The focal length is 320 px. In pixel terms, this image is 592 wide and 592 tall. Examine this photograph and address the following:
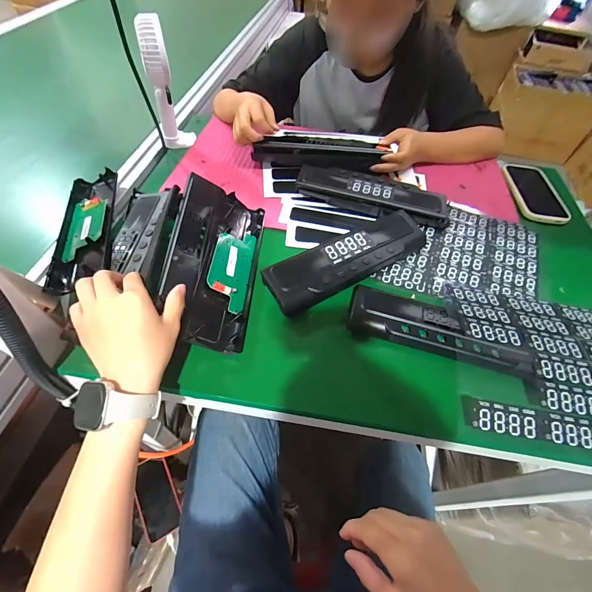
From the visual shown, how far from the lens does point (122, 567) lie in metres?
0.262

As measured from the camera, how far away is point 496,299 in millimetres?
445

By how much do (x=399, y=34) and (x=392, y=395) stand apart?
0.569 m

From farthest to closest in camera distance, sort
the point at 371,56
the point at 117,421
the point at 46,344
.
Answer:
the point at 371,56, the point at 46,344, the point at 117,421

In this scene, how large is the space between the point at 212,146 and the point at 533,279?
0.605 meters

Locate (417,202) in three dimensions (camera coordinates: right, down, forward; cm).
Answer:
(19.7, -15.3, 51.7)

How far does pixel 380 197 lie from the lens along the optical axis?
20.18 inches

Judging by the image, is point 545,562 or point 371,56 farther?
point 545,562

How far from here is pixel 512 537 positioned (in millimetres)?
721

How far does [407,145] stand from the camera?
0.560m

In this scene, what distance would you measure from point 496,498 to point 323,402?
1.701 feet

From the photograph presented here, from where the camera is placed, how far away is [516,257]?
51.0cm

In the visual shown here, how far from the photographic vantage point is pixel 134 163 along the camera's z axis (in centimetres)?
57.5

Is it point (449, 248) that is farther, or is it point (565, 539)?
point (565, 539)

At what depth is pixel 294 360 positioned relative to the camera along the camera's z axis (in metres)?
0.381

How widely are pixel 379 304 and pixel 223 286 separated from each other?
199 millimetres

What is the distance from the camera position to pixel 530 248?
0.519 metres

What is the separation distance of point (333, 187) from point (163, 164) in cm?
32.5

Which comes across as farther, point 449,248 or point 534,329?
point 449,248

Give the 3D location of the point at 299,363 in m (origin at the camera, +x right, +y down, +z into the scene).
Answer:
(0.004, 0.081, 0.381)

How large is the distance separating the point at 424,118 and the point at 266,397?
0.693 meters

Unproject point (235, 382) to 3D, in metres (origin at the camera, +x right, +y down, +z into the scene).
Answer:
(-0.068, 0.098, 0.360)

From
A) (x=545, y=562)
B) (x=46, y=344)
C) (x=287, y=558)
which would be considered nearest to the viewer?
(x=46, y=344)
